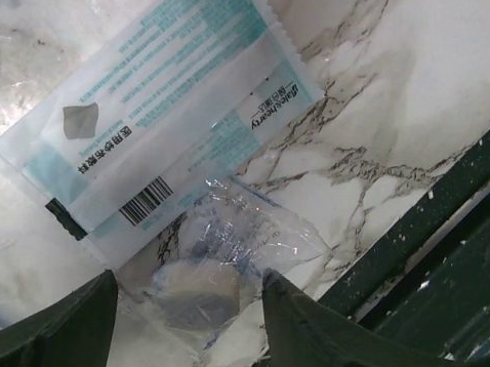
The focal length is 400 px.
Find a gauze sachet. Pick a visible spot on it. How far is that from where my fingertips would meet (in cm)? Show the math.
Where the fingertips would meet: at (185, 280), depth ≈ 14.9 cm
Gauze sachet: at (203, 80), depth ≈ 13.6 cm
Ahead = object depth − fingertip depth = 13.6 − 14.9 = -1.3 cm
Right of the fingertips ≈ 0.7 cm
Down from the fingertips ≈ -6.9 cm
Distance = √(ahead² + right² + down²) = √((-1.3)² + 0.7² + (-6.9)²) = 7.1 cm
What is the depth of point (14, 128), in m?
0.129
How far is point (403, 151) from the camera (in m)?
0.162
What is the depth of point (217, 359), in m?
0.175
